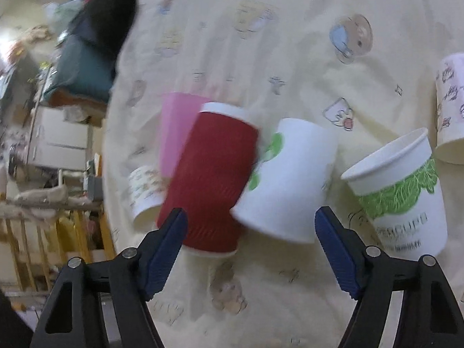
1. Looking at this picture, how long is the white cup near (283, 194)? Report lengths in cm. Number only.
8.2
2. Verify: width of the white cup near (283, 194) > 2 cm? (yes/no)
Yes.
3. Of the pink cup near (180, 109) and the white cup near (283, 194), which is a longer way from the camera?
pink cup
